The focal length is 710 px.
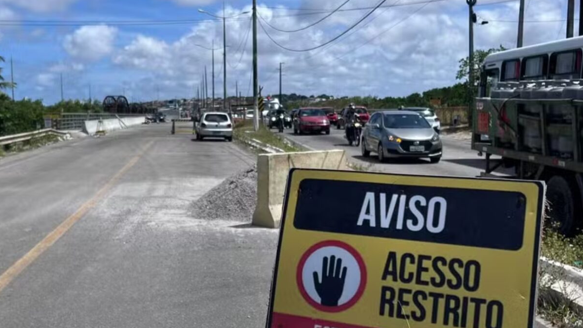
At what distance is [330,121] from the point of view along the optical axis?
59.1 m

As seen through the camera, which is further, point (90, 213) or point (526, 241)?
point (90, 213)

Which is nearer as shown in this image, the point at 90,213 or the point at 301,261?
the point at 301,261

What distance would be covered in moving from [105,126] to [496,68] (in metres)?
41.7

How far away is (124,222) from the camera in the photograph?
10.5 metres

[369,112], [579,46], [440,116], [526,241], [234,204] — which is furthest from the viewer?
[369,112]

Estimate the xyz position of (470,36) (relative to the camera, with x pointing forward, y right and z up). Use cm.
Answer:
(4034, 1014, 722)

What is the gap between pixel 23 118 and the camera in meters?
51.5

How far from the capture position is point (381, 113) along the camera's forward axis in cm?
2297

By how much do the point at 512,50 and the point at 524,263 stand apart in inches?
558

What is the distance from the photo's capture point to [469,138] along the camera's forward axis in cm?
3882

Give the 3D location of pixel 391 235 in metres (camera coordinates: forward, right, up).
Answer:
(3.45, 0.48, -0.35)

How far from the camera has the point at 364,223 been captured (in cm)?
353

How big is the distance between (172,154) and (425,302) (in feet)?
76.1

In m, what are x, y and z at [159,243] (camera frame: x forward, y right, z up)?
(8.87, -1.65, -1.00)

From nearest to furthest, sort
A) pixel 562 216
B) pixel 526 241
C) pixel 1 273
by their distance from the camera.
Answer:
pixel 526 241, pixel 1 273, pixel 562 216

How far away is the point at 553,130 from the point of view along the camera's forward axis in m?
9.12

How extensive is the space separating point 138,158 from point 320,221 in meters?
20.7

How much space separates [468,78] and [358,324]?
40016 millimetres

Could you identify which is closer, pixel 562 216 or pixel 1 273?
pixel 1 273

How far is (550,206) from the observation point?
9114mm

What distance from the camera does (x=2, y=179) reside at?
17.6 metres

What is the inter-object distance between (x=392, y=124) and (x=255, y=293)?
16482 millimetres
